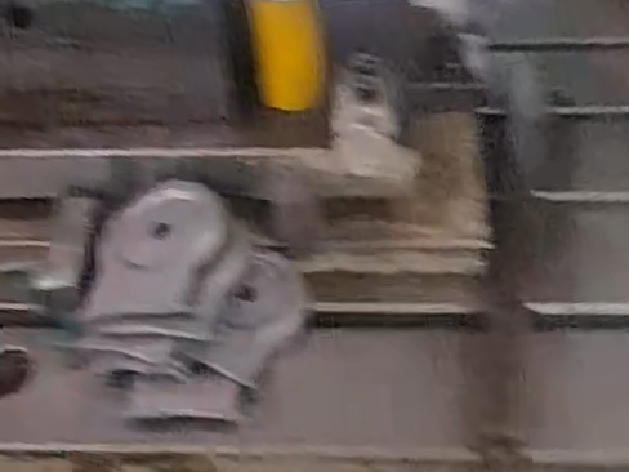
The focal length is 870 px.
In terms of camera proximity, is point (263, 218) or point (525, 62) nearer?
point (263, 218)

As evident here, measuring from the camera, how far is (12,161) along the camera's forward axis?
0.675 m

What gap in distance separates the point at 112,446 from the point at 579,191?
1.502ft

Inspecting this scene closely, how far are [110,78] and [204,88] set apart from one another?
7.1 centimetres

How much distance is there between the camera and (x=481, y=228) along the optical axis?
720 mm

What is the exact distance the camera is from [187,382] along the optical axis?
2.035 ft

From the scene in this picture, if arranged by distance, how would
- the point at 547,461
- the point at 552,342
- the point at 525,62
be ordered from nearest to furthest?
the point at 547,461 < the point at 552,342 < the point at 525,62

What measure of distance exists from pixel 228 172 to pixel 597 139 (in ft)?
1.243

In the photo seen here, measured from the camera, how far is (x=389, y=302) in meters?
0.709

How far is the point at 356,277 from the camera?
0.714 m

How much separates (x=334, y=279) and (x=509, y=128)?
0.262 metres

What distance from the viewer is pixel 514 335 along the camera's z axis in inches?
26.34

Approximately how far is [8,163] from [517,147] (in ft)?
1.495

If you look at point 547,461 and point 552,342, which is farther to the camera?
point 552,342

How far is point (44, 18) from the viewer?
0.628 metres

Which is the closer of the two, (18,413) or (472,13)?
(18,413)

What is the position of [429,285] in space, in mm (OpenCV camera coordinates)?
(95, 41, 712)

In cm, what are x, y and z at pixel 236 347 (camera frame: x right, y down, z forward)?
(-5.7, 8.2, 64.0)

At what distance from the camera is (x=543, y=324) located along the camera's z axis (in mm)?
686

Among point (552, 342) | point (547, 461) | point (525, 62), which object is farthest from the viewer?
point (525, 62)

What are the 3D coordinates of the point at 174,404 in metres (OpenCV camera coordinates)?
(-0.099, 0.119, 0.619)

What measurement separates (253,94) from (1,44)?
188 mm

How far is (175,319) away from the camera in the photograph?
58.2 centimetres
